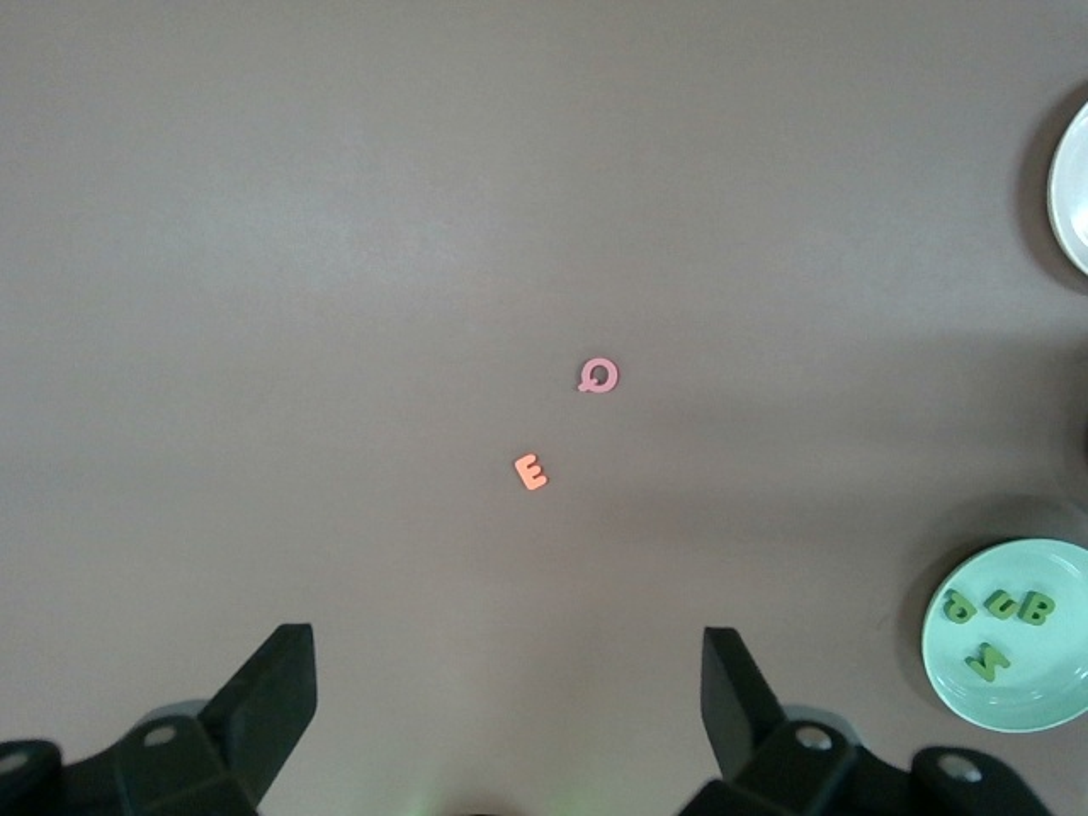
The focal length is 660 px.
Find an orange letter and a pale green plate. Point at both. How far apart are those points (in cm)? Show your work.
Orange letter: pixel (531, 471), depth ≈ 62.7 cm
Pale green plate: pixel (1037, 692), depth ≈ 64.9 cm
Gap across the image ≈ 54.9 cm
Depth gap = 64.9 - 62.7 = 2.2 cm
Straight-line distance = √(gap across the image² + depth gap²) = √(54.9² + 2.2²) = 54.9 cm
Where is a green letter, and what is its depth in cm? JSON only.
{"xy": [983, 667], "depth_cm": 64.2}
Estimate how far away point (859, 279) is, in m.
0.602
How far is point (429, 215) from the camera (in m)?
0.598
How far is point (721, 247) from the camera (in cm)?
59.9
